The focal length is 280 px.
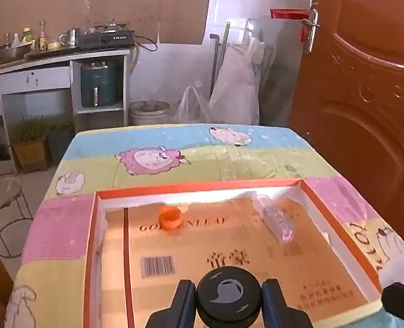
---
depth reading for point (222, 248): 0.31 metres
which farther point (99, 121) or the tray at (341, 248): Point (99, 121)
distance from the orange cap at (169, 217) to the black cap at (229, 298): 0.25 metres
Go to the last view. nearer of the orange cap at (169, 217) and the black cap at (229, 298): The black cap
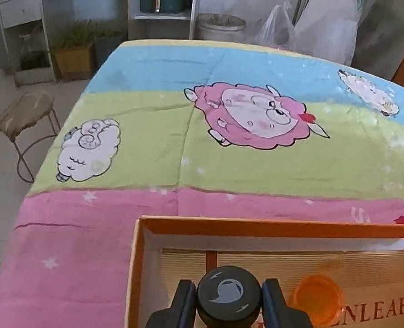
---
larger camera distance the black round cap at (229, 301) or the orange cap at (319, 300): The orange cap
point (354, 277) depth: 0.14 metres
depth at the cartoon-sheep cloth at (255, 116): 0.25 metres
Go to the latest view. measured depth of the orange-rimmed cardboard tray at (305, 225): 0.13 metres
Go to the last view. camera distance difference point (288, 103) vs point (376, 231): 0.14 metres
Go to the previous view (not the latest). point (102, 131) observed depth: 0.62 metres
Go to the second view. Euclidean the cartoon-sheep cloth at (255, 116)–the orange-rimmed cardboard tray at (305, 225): 0.14 metres
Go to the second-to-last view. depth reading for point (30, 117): 1.74 metres
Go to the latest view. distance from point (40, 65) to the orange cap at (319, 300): 1.89 metres
